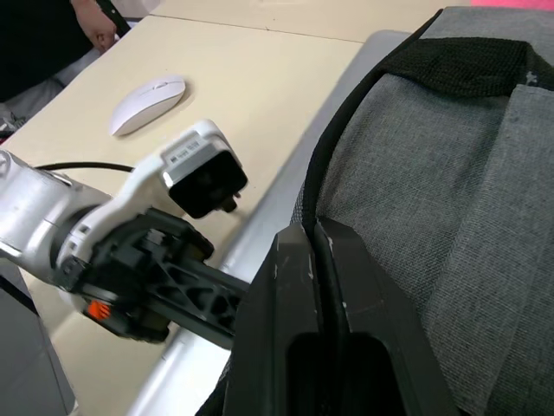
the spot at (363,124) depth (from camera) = 122 millimeters
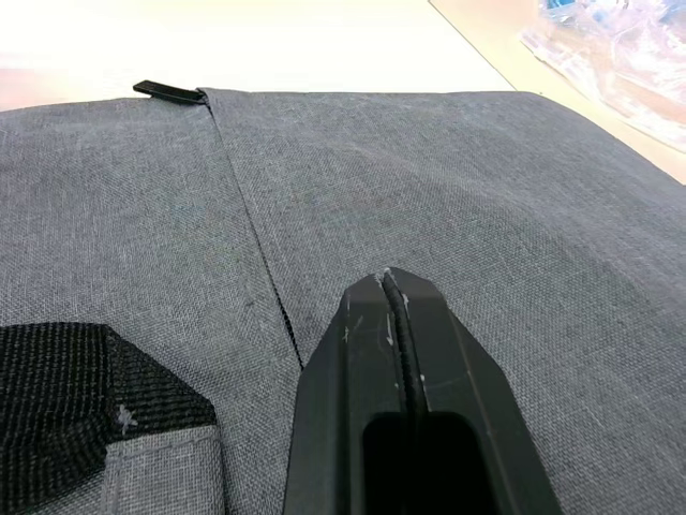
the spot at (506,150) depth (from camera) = 167 millimeters
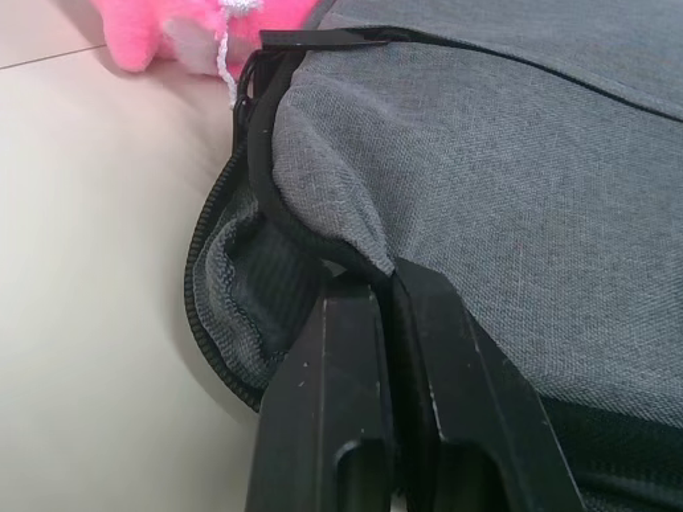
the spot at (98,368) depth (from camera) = 119 millimeters
